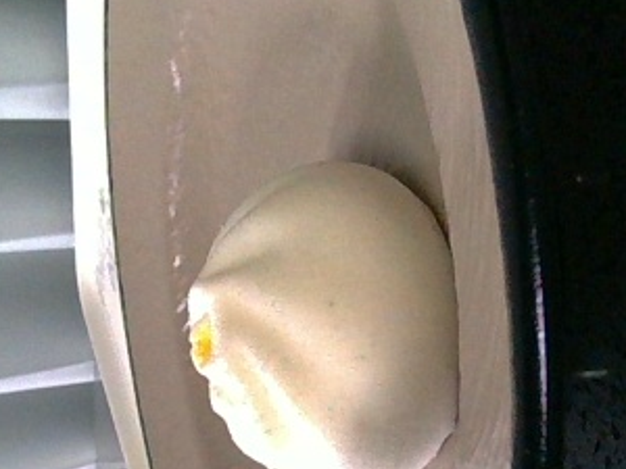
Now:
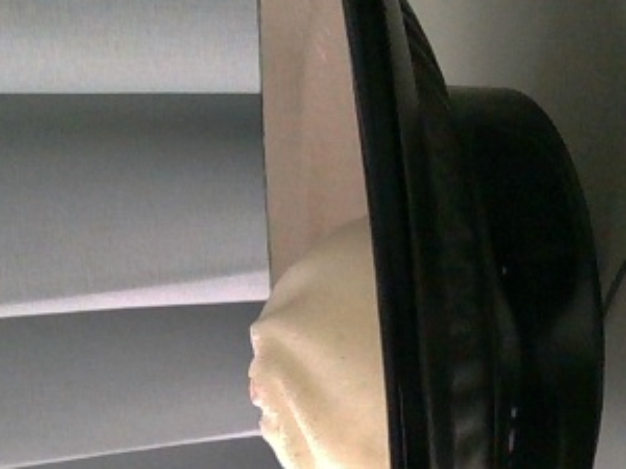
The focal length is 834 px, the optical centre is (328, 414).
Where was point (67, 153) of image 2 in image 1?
out of view
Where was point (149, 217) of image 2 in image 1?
out of view
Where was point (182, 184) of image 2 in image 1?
out of view
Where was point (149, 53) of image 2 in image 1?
out of view
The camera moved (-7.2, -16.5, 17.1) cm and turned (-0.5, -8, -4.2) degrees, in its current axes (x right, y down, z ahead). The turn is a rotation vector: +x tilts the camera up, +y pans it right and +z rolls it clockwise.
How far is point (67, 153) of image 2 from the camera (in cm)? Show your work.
In image 1: out of view, so can't triangulate
Depth ≈ 35.3 cm
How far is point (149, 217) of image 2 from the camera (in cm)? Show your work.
In image 1: out of view, so can't triangulate
Depth ≈ 36.7 cm
